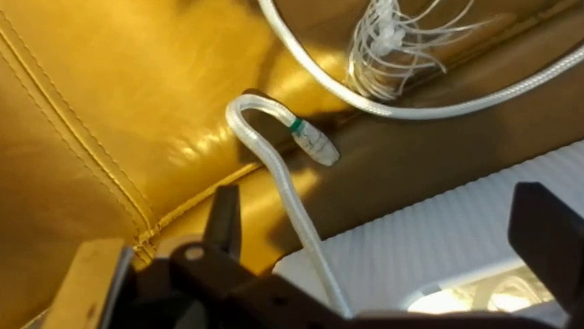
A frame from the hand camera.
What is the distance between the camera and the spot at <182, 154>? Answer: 28.2 cm
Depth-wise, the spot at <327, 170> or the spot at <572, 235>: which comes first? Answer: the spot at <572, 235>
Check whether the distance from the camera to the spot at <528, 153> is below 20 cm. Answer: no
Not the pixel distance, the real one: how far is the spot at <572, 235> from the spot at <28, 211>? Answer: 22.6 cm
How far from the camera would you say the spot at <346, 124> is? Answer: 27.2 cm
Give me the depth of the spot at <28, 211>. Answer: 23.9 cm
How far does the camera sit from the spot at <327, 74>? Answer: 26.2 cm
